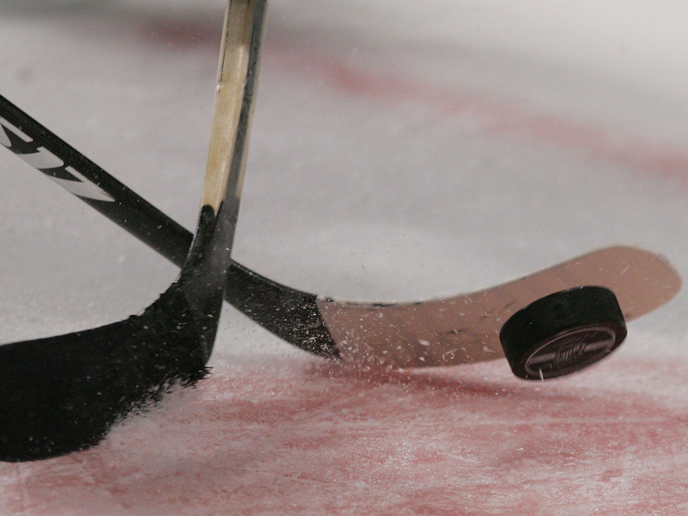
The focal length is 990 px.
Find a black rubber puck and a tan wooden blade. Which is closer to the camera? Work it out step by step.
Black rubber puck: pixel (563, 333), depth ≈ 56.9 cm
Tan wooden blade: pixel (489, 311), depth ≈ 64.9 cm
Comparison: 56.9 < 64.9
Closer to the camera: black rubber puck
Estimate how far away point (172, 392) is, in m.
0.57
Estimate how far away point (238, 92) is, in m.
0.67
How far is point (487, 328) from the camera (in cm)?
65.9
